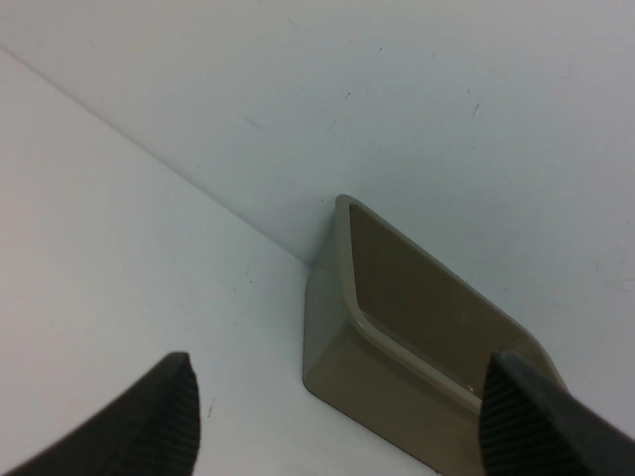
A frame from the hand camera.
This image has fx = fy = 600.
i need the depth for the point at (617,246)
The camera is 645 millimeters from the point at (617,246).
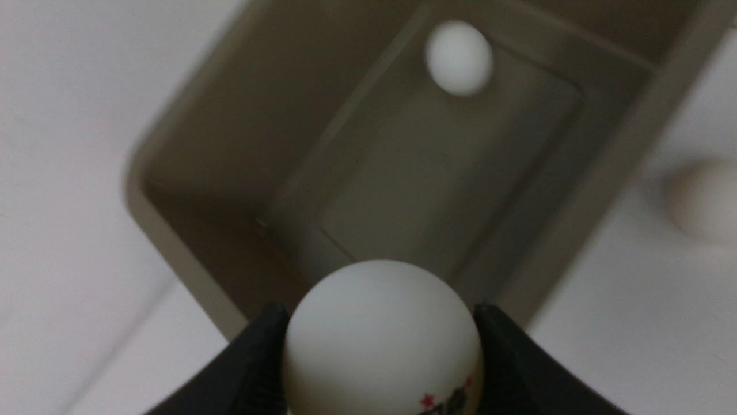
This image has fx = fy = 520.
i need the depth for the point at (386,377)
The camera is 91 millimeters from the point at (386,377).
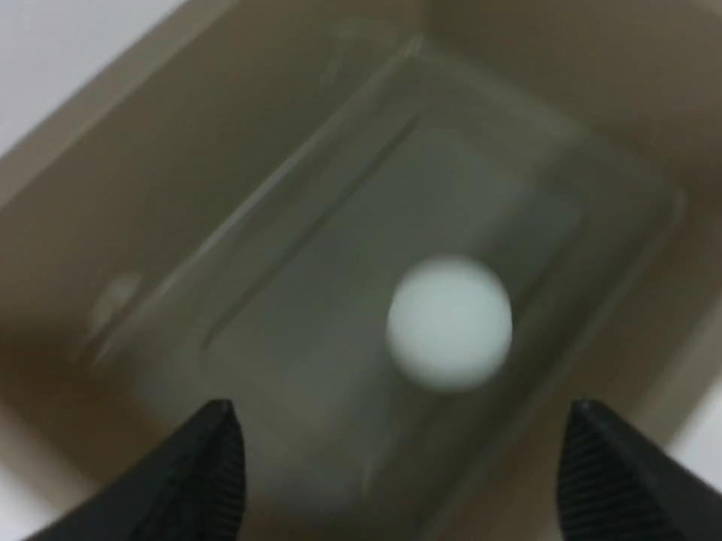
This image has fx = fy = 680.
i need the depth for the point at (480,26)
The camera is 351 millimeters from the point at (480,26).
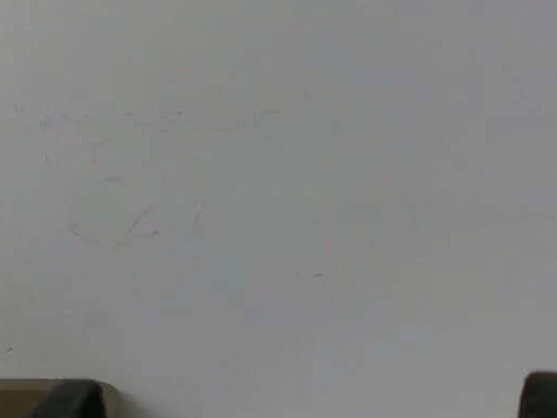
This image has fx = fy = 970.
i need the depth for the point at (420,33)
The camera is 598 millimeters from the point at (420,33).
